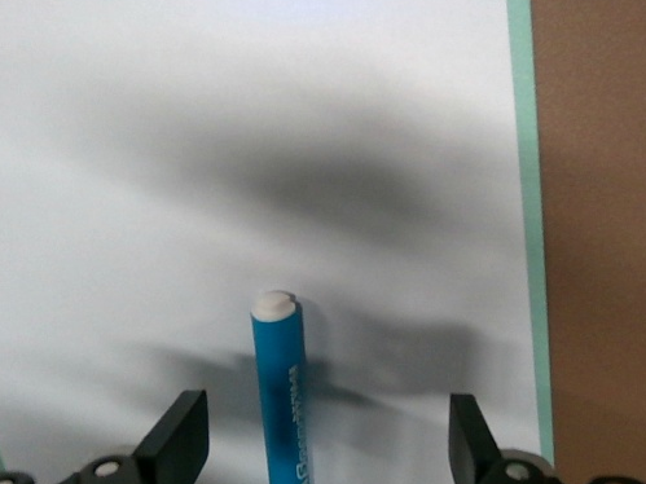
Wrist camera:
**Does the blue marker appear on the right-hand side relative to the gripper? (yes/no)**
No

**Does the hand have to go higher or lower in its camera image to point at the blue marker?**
Down

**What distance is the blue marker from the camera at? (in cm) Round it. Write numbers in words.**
Eighteen centimetres

